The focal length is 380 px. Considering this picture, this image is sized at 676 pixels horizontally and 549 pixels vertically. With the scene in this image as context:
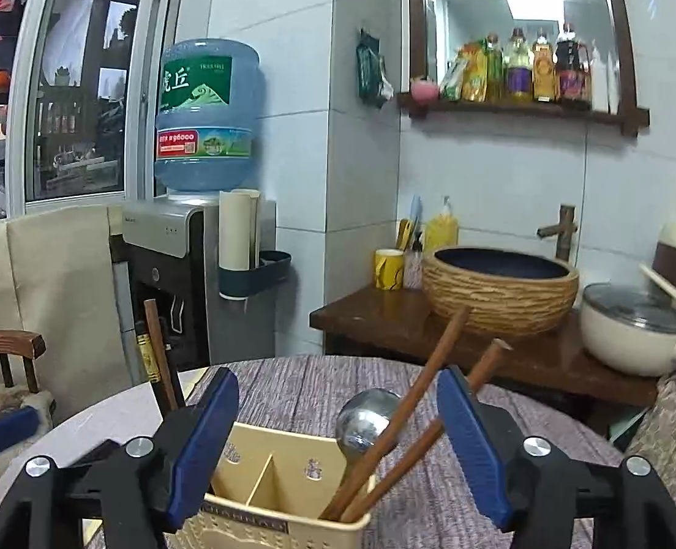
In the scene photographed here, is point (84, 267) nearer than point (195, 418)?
No

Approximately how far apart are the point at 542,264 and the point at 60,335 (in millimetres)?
1276

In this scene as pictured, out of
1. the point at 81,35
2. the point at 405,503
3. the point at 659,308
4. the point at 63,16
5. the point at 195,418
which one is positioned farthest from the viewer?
the point at 81,35

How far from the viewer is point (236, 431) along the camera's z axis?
0.236 m

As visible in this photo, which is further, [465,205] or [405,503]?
[465,205]

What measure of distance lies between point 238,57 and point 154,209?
41.5 centimetres

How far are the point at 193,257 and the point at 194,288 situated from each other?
2.80 inches

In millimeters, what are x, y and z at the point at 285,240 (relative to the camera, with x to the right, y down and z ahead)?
(-136, -87, 971)

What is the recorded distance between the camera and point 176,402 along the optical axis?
22.9 cm

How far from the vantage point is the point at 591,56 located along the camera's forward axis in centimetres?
71.2

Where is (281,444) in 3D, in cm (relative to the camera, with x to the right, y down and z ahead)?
(-3.8, 11.3, 23.2)

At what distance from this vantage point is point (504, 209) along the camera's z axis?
1.023 metres

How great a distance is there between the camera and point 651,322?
489 millimetres

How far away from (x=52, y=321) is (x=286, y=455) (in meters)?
0.883

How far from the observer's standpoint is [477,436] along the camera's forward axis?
0.084 metres

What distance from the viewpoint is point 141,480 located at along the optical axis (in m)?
0.062

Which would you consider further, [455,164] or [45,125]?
[455,164]

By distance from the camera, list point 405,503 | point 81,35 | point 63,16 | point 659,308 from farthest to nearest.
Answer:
1. point 81,35
2. point 63,16
3. point 659,308
4. point 405,503

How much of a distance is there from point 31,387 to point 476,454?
0.889 meters

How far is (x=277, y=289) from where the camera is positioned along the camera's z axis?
3.359 ft

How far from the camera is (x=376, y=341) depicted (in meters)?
0.803

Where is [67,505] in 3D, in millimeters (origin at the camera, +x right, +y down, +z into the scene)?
(-57, 49, 53)

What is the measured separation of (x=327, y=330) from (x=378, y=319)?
0.395 feet
